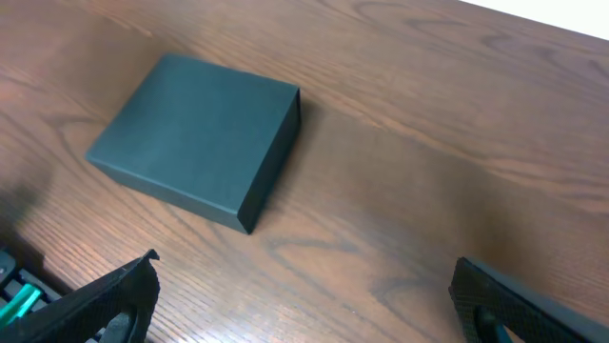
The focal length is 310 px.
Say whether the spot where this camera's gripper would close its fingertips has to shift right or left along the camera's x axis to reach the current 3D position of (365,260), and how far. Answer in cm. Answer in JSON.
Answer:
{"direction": "right", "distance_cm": 7.8}

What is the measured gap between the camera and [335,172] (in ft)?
1.399

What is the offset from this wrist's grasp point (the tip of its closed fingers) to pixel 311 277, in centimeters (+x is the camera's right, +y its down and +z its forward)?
(1.2, 9.3, 27.1)

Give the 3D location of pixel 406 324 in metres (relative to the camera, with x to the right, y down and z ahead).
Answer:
(0.116, 0.171, 0.339)

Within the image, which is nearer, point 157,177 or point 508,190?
point 157,177

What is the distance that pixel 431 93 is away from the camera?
1.583 ft

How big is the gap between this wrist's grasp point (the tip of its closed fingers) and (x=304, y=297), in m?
0.284

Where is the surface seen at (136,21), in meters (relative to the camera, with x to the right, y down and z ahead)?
(-0.315, -0.283, 0.583)

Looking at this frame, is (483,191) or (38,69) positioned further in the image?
(38,69)

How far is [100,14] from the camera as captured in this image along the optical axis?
59.5cm

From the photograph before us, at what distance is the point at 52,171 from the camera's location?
442 mm

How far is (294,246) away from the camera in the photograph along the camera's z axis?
15.09 inches

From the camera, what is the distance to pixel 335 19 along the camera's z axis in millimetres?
566

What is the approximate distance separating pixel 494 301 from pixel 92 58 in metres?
0.667

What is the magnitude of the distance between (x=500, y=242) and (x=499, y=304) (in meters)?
0.364

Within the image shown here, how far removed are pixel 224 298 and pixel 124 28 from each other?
0.529 m

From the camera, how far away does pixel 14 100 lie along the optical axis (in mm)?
505

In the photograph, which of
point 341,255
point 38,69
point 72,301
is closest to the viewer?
point 72,301

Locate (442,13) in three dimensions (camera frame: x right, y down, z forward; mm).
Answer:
(259, -288, 565)

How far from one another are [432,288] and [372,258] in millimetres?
74

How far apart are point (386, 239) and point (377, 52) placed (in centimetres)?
32.1

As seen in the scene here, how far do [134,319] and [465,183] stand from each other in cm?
42.2

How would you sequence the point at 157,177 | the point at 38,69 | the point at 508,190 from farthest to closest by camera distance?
the point at 38,69 → the point at 508,190 → the point at 157,177

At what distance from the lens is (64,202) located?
0.419 meters

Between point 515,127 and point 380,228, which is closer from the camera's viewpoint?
point 380,228

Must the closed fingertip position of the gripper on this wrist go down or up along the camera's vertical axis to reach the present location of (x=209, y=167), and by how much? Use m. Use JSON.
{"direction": "up", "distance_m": 0.038}

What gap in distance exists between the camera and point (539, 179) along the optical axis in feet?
1.346
